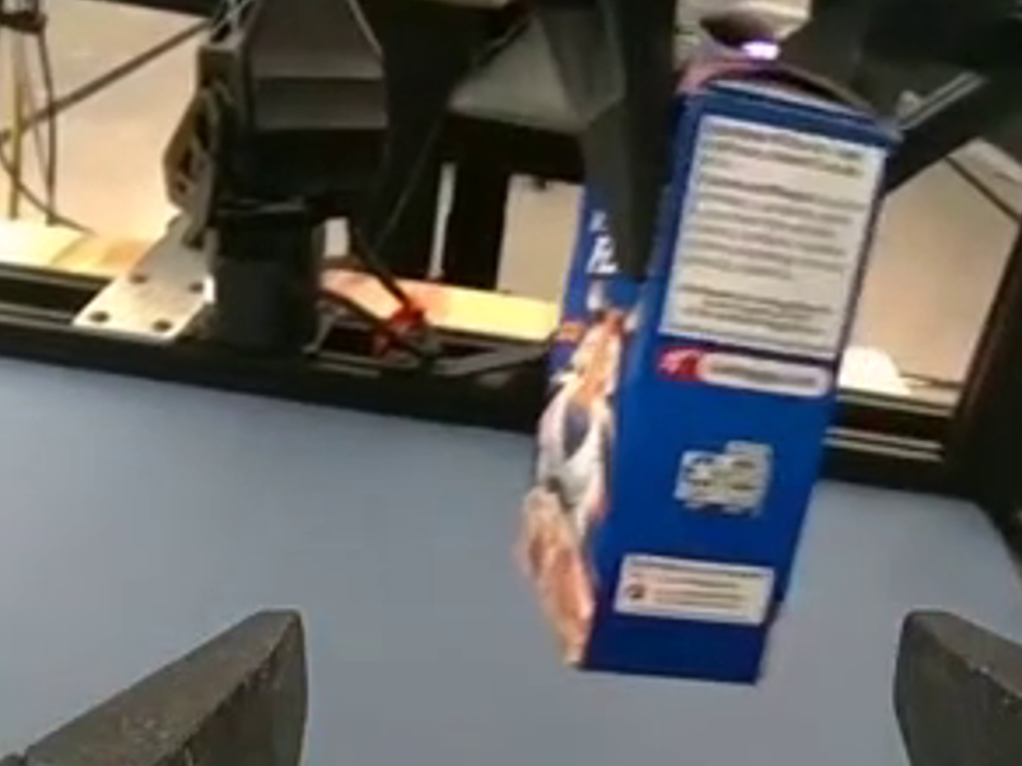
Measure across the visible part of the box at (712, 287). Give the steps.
Physical size ≈ 12.6 cm
Endpoints: (626, 670), (762, 67)
Apparent size = √((762 − 626)² + (670 − 67)²) = 618 px
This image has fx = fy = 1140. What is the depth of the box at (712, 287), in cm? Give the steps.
Distance = focal length × physical size ÷ apparent size = 1140 × 12.6 ÷ 618 = 23.2 cm
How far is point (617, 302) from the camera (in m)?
0.249
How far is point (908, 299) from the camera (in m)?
3.260
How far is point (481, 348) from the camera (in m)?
0.579
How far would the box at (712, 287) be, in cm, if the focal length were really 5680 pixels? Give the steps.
Distance = focal length × physical size ÷ apparent size = 5680 × 12.6 ÷ 618 = 115.8 cm
